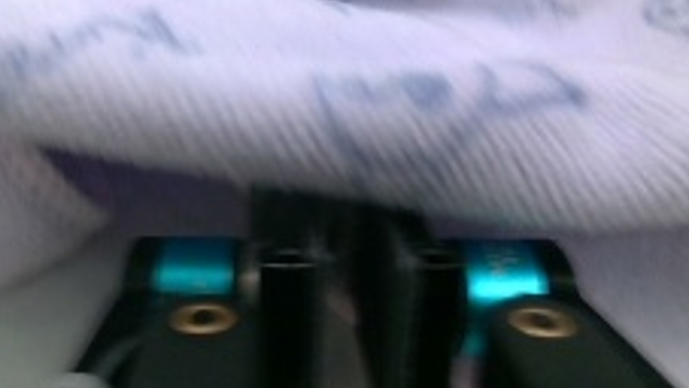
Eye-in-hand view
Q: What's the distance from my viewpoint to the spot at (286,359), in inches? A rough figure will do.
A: about 3 inches
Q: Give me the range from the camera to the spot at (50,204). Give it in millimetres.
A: about 87 millimetres
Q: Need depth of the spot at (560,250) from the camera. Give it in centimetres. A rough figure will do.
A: about 9 centimetres
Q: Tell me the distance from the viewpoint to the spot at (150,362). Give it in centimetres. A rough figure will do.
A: about 6 centimetres
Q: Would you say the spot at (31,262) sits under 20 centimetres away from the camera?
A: yes
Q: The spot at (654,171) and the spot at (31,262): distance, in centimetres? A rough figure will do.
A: about 9 centimetres
